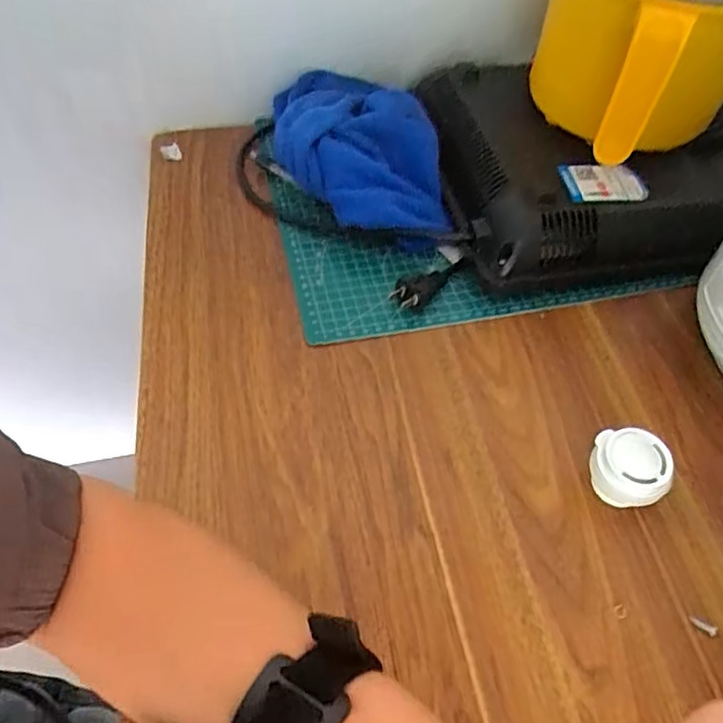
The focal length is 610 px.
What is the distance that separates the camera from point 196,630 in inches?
9.43

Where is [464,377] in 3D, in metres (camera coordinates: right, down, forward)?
(0.074, 0.012, 0.433)

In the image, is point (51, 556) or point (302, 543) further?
point (302, 543)

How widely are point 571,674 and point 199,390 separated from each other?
0.282 metres

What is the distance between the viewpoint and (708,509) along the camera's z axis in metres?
0.380

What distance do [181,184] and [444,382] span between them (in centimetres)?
30.2

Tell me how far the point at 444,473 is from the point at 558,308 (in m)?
0.181

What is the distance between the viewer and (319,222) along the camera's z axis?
20.25 inches

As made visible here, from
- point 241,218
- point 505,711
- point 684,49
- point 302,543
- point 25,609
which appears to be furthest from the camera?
point 241,218

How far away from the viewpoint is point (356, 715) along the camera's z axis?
0.220 m

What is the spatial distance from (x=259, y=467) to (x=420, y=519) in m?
0.106

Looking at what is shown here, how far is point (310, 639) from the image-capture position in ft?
0.795

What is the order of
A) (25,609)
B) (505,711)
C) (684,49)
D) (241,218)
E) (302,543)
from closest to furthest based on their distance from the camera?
(25,609) < (505,711) < (302,543) < (684,49) < (241,218)

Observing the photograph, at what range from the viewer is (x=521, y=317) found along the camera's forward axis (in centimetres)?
47.4

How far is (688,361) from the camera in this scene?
0.454 metres

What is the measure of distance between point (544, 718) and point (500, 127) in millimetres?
419

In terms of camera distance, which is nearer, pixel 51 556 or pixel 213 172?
pixel 51 556

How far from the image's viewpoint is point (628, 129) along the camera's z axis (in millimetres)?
441

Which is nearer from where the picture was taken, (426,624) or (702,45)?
(426,624)

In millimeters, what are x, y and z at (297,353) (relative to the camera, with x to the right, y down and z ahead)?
(-46, -6, 439)

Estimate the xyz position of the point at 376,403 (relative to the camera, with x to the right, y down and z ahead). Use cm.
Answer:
(1.1, 2.9, 41.8)

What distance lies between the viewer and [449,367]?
436 millimetres

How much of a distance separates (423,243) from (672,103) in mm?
205
